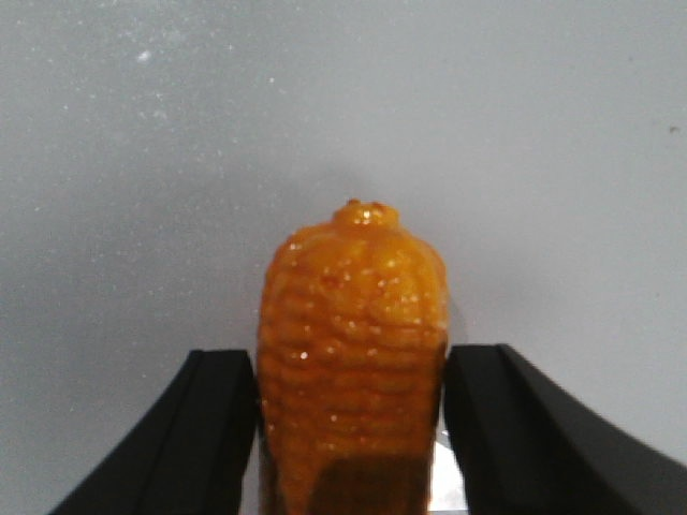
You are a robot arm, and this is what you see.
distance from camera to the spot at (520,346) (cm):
14.8
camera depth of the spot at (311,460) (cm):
10.1
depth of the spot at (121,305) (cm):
14.4
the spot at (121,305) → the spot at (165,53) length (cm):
7.0
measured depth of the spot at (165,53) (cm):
14.6
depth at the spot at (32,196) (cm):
14.3
